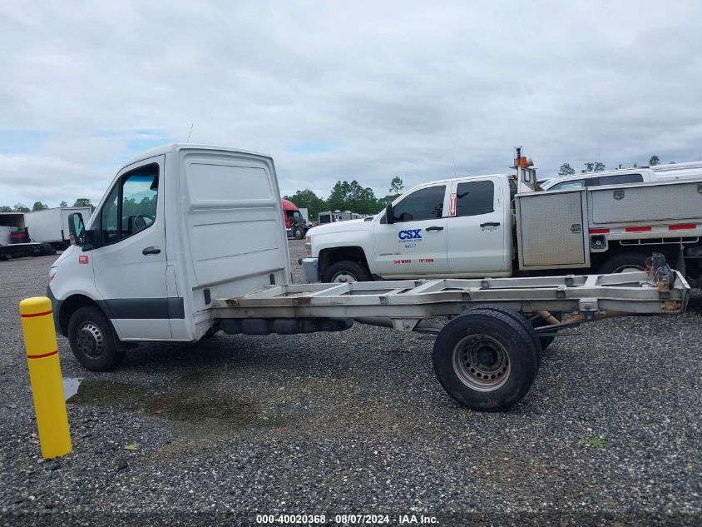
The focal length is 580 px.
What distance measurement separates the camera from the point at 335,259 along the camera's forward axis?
9.72 meters

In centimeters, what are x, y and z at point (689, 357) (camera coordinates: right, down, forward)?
(340, 95, 580)

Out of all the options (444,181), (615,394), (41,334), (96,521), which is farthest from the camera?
(444,181)

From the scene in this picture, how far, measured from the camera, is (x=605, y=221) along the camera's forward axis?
24.8 feet

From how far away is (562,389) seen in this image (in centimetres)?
509

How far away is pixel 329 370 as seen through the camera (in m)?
6.14

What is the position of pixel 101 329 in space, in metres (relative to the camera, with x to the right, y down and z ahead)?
(-2.75, 0.72, 6.35)

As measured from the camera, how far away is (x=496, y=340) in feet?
14.7

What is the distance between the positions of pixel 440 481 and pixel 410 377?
7.02ft

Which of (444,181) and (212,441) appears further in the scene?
(444,181)

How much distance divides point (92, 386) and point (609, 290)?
198 inches

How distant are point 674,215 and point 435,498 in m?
5.59

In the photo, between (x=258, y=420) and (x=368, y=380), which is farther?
(x=368, y=380)

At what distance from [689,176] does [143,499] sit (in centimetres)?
1067

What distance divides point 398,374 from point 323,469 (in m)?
2.16

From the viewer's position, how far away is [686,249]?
24.1ft

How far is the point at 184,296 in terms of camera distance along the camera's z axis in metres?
5.69

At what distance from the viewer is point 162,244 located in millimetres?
5751

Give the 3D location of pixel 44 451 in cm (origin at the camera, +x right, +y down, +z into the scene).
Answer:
(-221, 135, 416)

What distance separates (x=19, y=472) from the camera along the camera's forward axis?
4006 millimetres

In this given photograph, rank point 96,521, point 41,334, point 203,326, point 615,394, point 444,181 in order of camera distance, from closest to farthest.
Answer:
point 96,521 → point 41,334 → point 615,394 → point 203,326 → point 444,181

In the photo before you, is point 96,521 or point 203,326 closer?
point 96,521

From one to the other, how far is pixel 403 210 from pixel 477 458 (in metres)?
5.57
